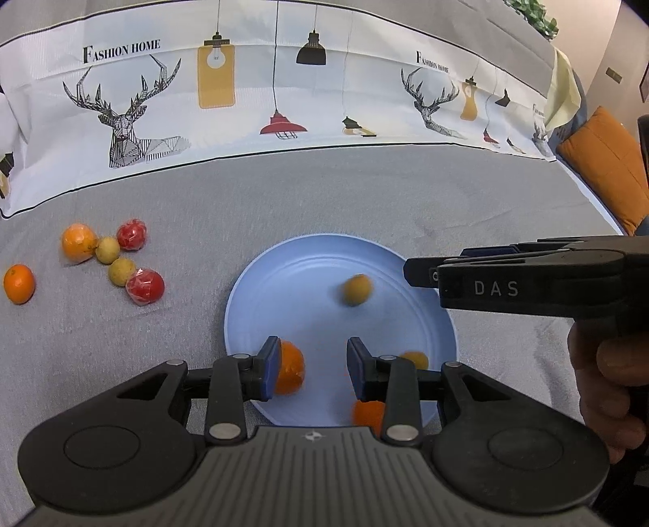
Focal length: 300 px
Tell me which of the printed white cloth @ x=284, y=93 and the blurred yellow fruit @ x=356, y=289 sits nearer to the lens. the blurred yellow fruit
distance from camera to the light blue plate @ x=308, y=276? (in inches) 11.2 in
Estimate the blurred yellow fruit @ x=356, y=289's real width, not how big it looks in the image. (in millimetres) 33 mm
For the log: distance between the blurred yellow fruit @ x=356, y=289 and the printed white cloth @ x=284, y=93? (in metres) 0.386 m
